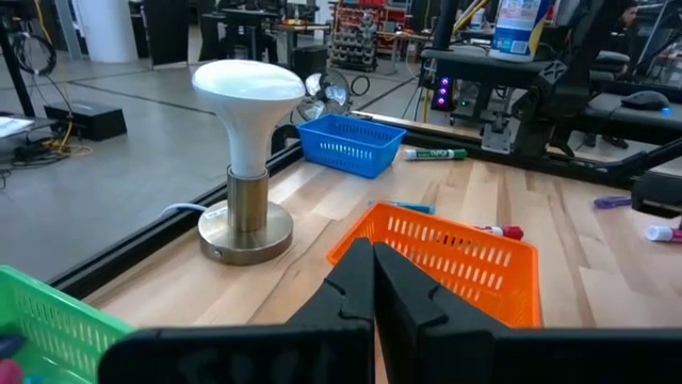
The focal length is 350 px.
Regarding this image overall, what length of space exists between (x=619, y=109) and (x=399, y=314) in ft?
3.42

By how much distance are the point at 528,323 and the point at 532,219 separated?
0.28 m

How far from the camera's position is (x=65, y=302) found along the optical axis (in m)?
0.21

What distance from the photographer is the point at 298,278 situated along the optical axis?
1.062 ft

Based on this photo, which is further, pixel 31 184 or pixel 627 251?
pixel 31 184

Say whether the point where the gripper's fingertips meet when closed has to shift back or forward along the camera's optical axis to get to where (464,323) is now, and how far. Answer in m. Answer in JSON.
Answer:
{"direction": "back", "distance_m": 0.051}

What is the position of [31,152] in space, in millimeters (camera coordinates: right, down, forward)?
(-2206, -305, 2407)

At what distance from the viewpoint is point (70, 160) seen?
2340 mm

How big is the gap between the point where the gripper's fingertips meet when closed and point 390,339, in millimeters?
33

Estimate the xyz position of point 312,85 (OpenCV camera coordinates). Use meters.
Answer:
(-0.302, -1.051, 3.317)

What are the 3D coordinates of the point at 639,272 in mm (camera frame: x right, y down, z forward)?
(321, 84, 371)

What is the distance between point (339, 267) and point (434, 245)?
10.43 inches

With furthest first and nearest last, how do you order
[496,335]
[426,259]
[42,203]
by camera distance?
[42,203]
[426,259]
[496,335]

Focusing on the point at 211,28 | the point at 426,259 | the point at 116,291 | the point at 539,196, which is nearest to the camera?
the point at 116,291

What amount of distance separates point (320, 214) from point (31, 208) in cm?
213.8

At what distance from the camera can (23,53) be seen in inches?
101.68

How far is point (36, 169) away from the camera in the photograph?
7.214 ft

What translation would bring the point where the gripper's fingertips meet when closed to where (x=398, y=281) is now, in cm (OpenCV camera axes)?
(0.2, 0.0, -3.3)

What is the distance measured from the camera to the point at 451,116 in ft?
11.50

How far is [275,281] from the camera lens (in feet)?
1.04

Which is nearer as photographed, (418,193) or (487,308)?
(487,308)

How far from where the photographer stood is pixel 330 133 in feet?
2.08

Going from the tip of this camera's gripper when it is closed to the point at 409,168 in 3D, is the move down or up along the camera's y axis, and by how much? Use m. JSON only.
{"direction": "up", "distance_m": 0.065}

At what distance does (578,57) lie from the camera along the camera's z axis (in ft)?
1.66

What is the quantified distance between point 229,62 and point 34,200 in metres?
2.28

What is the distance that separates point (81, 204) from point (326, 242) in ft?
6.78
